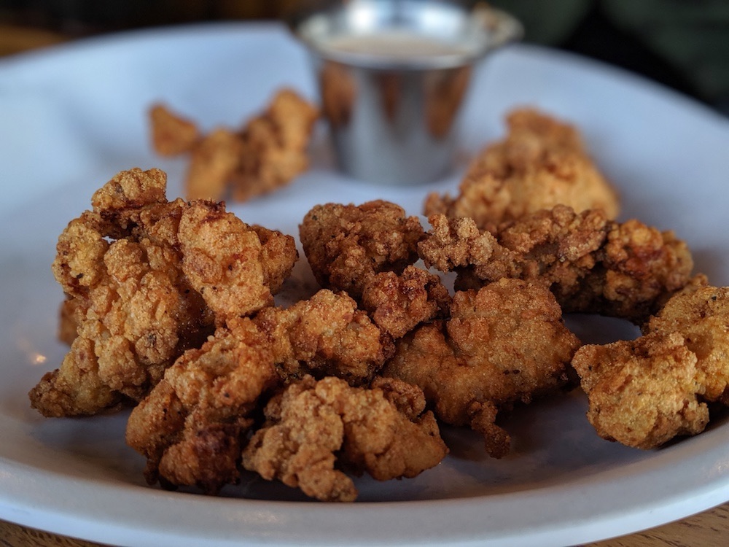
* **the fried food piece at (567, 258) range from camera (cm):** 26.0
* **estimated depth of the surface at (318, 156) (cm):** 38.8
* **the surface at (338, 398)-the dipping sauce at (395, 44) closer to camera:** surface at (338, 398)
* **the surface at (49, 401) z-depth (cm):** 24.7
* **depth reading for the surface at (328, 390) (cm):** 22.7
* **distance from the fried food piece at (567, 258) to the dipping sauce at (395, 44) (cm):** 14.0
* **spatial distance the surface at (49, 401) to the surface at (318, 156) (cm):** 16.6
